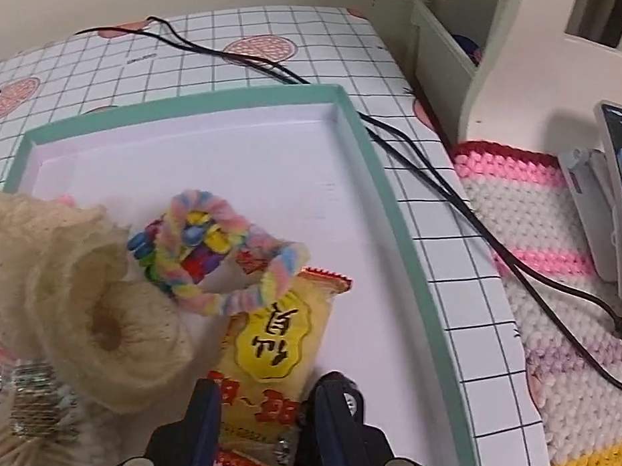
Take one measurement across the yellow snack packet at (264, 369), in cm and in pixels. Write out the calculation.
Real size ≈ 3.6 cm
Edges: (220, 355), (305, 382)
Apparent size = √((305 − 220)² + (382 − 355)²) = 89 px
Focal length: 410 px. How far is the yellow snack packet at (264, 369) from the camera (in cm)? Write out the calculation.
Depth = focal length × real size ÷ apparent size = 410 × 3.6 ÷ 89 = 16.6 cm
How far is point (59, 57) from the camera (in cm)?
36.1
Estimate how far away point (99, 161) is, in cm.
25.9
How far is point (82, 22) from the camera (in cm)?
40.4
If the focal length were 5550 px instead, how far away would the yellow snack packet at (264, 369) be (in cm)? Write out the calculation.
Depth = focal length × real size ÷ apparent size = 5550 × 3.6 ÷ 89 = 224.5 cm
